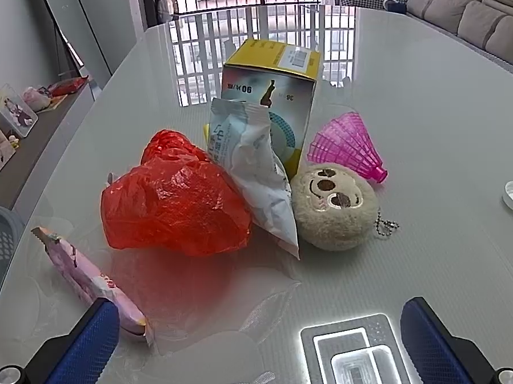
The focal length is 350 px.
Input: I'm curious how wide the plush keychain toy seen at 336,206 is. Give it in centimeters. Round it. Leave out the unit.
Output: 6
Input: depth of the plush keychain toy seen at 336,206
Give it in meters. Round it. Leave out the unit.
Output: 0.23
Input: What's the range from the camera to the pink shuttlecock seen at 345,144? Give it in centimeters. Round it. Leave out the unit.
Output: 31
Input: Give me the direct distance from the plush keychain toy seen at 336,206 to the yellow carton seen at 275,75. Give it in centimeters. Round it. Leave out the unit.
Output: 10
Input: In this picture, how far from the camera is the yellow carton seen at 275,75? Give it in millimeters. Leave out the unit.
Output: 220
